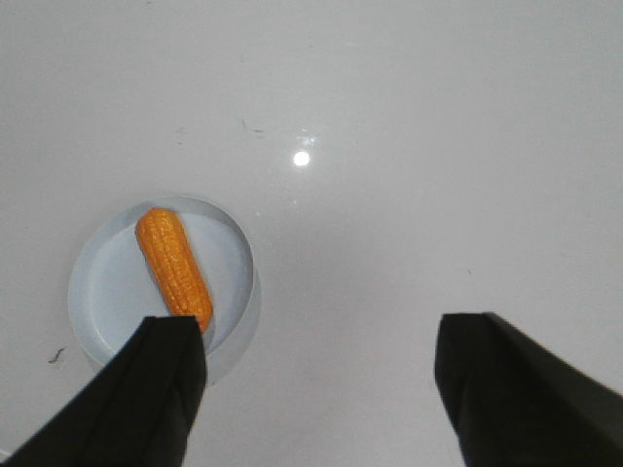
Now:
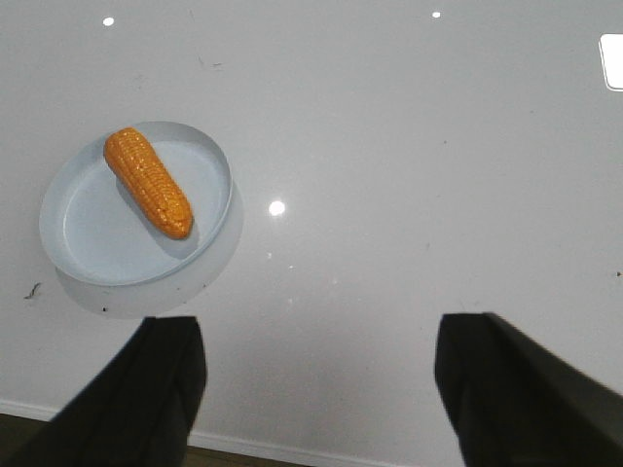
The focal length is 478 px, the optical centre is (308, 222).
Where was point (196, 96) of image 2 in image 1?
[231, 167]
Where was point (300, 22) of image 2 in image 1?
[347, 97]
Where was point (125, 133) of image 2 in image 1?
[157, 218]
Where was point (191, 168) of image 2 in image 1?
[217, 251]
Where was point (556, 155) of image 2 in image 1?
[573, 312]
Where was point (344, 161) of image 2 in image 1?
[365, 273]
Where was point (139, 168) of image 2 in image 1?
[167, 262]
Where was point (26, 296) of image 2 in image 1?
[50, 360]
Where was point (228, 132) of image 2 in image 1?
[257, 216]
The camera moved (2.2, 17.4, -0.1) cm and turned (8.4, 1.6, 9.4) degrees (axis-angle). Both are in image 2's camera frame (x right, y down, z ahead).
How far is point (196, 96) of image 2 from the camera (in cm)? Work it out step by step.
Same point in image 1: (231, 167)
Lens distortion: small
Without the rotation = (231, 167) rotated by (-8.4, -1.6, -9.4) degrees = (215, 251)
Parallax in y = 251 - 96 = 155 px
Pixels from centre = 251 - 222 = 29 px
Depth = (focal length * move down - pixels from centre * move ahead) / parallax = (478 * 17.4 - 29 * (-0.1)) / 155 = (8317.2 - (-2.9)) / 155 = 8320.1 / 155 = 53.7 cm
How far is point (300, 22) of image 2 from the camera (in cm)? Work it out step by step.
Same point in image 1: (347, 97)
Lens distortion: small
Without the rotation = (347, 97) rotated by (-8.4, -1.6, -9.4) degrees = (318, 166)
Parallax in y = 166 - 22 = 144 px
Pixels from centre = 166 - 222 = -56 px
Depth = (focal length * move down - pixels from centre * move ahead) / parallax = (478 * 17.4 - (-56) * (-0.1)) / 144 = (8317.2 - 5.6) / 144 = 8311.6 / 144 = 57.7 cm
